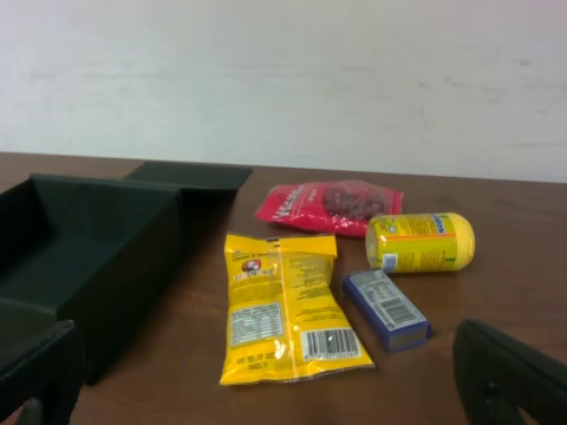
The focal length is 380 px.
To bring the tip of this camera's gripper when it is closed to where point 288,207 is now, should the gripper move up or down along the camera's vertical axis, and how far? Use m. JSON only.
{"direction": "up", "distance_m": 0.041}

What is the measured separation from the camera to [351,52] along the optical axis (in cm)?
56.5

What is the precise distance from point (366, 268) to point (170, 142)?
45.8cm

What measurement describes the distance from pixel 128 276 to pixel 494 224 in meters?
0.415

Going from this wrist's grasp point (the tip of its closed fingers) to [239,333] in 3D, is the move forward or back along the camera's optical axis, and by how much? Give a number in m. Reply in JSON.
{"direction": "forward", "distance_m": 0.200}

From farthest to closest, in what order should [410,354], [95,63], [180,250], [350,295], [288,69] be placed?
[95,63] → [288,69] → [180,250] → [350,295] → [410,354]

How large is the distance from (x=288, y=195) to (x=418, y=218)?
6.93 inches

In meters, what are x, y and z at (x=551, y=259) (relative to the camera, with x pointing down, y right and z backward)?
(0.049, 0.278, -0.412)

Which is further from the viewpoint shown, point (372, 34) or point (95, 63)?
point (95, 63)

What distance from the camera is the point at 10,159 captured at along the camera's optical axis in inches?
27.89

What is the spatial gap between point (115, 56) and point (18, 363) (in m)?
0.697

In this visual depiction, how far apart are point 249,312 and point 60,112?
25.49 inches

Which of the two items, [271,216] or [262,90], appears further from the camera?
[262,90]

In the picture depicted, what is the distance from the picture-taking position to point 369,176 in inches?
23.65

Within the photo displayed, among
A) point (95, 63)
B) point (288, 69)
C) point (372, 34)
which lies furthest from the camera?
point (95, 63)

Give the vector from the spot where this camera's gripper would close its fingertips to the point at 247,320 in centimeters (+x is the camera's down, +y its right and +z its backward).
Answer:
(5.1, -2.3, -20.7)

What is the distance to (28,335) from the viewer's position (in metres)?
0.251

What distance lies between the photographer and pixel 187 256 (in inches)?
16.68

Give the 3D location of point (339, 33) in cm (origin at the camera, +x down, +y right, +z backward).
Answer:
(-25.9, 8.1, -55.7)

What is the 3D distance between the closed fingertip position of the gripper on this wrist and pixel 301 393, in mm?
207

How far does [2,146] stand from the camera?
794 millimetres

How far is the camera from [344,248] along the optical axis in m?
0.432

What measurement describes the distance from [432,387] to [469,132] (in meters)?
0.418

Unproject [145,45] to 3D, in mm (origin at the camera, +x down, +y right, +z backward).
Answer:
(-282, -232, -630)

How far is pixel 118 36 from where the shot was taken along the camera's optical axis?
0.633 meters

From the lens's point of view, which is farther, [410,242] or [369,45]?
[369,45]

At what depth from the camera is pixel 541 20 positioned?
50.0 centimetres
